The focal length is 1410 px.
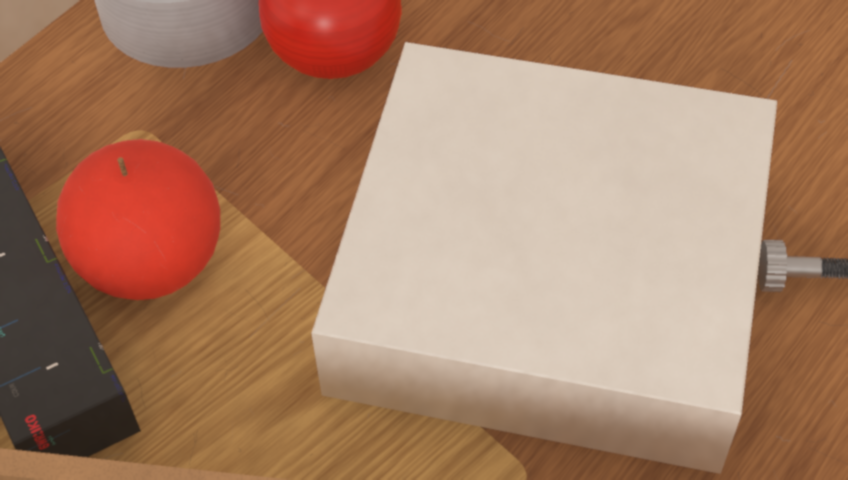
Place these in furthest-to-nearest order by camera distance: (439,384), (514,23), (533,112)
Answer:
1. (514,23)
2. (533,112)
3. (439,384)

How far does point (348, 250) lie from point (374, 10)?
0.147 m

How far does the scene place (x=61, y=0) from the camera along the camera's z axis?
1.153 m

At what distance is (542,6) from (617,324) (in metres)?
0.244

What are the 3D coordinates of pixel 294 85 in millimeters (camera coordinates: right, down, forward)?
(-68, -81, 736)

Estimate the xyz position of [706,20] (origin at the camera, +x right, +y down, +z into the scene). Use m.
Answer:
(0.152, -0.118, 0.756)

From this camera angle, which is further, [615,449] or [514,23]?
[514,23]

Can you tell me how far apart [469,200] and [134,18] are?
0.217 m

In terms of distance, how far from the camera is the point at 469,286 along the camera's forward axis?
595 mm

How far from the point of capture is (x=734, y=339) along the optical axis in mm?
578

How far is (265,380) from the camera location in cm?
63.4

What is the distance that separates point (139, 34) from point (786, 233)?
1.122 ft

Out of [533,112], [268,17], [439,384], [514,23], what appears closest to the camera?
[439,384]

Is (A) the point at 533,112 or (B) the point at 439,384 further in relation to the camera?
(A) the point at 533,112

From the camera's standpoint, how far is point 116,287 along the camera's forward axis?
625 millimetres

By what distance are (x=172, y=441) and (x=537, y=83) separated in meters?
0.234

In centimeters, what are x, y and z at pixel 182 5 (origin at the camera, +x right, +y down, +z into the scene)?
(-12.2, -11.8, 70.8)

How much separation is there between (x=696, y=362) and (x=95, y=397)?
0.818 feet

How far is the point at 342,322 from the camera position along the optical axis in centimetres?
58.6

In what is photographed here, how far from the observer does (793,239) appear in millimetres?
673

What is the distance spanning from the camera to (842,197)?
0.687m

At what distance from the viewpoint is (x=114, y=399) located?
23.24 inches
